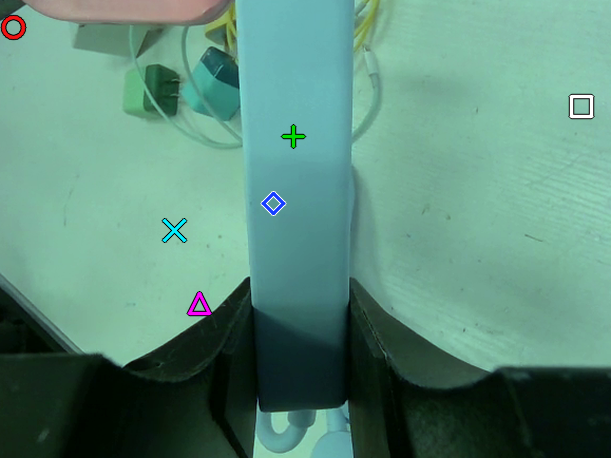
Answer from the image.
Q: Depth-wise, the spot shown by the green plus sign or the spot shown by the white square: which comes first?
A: spot shown by the green plus sign
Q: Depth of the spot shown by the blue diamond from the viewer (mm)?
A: 103
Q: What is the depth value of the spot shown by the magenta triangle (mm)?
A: 355
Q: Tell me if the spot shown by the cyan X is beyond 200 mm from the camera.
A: Yes.
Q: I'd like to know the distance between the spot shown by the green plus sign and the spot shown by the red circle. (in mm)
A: 635
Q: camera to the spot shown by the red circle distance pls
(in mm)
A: 546
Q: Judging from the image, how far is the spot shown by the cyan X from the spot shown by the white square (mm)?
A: 315
